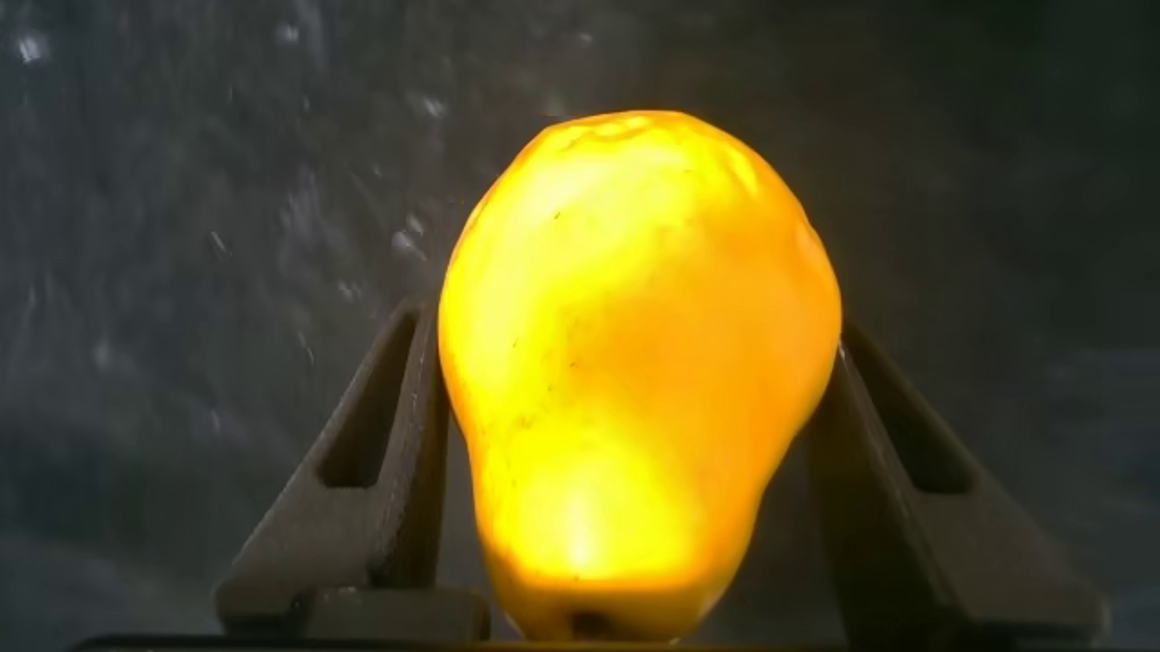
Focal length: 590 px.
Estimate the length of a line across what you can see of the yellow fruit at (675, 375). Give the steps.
Physical size ≈ 5.6 cm
Edges: (444, 375), (827, 375)
Size in the image = 827 - 444 = 383 px
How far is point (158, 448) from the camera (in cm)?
19.5
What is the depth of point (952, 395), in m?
0.182
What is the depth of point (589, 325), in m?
0.071
